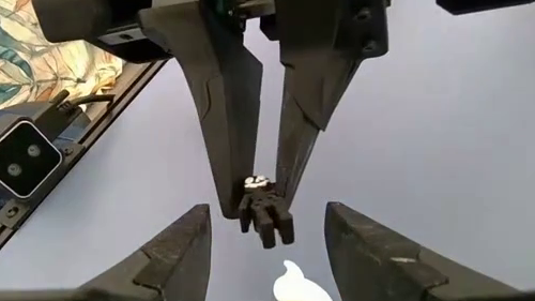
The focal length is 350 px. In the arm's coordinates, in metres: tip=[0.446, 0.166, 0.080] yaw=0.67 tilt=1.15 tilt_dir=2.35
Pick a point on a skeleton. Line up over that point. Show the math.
Skeleton: pixel (266, 223)
Where the gripper would land: (268, 226)
Error right in the image ≈ 0.000 m
Error up in the image ≈ 0.000 m
Image right, in the arm's axes = (cos(yaw), sin(yaw)) = (cos(0.67), sin(0.67)) = (0.784, 0.621)
Image up, in the arm's axes = (-sin(yaw), cos(yaw)) = (-0.621, 0.784)
Move = error right · image right + error up · image up = 0.000 · (0.784, 0.621) + 0.000 · (-0.621, 0.784) = (0.000, 0.000) m
Goal = tip + move = (0.446, 0.166) + (0.000, 0.000) = (0.446, 0.166) m
Distance to move = √(0.000² + 0.000²) = 0.000 m
Already lined up (within 0.02 m)? 0.000 < 0.02, so yes
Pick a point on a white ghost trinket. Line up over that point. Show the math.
White ghost trinket: pixel (305, 297)
Where the gripper would land: (268, 226)
Error right in the image ≈ 0.006 m
Error up in the image ≈ 0.007 m (measured parallel to the ground, though from here the point appears below the landing spot)
Image right, in the arm's axes = (cos(yaw), sin(yaw)) = (cos(0.67), sin(0.67)) = (0.784, 0.621)
Image up, in the arm's axes = (-sin(yaw), cos(yaw)) = (-0.621, 0.784)
Move = error right · image right + error up · image up = 0.006 · (0.784, 0.621) + 0.007 · (-0.621, 0.784) = (0.000, 0.009) m
Goal = tip + move = (0.446, 0.166) + (0.000, 0.009) = (0.446, 0.175) m
Distance to move = √(0.000² + 0.009²) = 0.009 m
Already lined up (within 0.02 m)? 0.009 < 0.02, so yes
